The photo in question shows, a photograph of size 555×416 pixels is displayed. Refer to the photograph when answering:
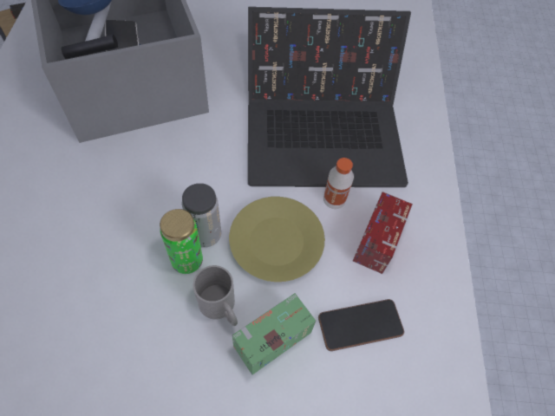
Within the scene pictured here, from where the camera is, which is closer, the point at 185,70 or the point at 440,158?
the point at 185,70

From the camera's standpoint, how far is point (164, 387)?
0.801m

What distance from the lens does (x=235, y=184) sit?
101.9 centimetres

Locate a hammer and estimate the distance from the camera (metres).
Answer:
[92, 39], 0.980 metres

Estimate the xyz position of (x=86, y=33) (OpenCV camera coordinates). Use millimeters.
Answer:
(-501, -458, 1233)

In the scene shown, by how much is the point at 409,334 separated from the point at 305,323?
0.702 feet

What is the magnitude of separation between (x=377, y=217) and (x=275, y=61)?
0.435 metres

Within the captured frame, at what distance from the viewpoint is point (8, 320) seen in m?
0.846

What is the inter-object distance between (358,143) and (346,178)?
0.638 ft

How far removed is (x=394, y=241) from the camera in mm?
875

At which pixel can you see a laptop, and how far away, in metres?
(324, 95), 1.122 metres

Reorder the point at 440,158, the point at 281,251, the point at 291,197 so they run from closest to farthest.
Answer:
the point at 281,251
the point at 291,197
the point at 440,158

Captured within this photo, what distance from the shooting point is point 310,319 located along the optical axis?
797 mm

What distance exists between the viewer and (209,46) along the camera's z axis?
123.5cm

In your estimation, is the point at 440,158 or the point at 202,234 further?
the point at 440,158

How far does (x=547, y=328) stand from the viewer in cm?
186.7

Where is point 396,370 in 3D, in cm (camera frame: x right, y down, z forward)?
(21.1, 28.8, 83.4)

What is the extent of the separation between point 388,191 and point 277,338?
42.9 cm

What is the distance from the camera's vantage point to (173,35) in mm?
1244
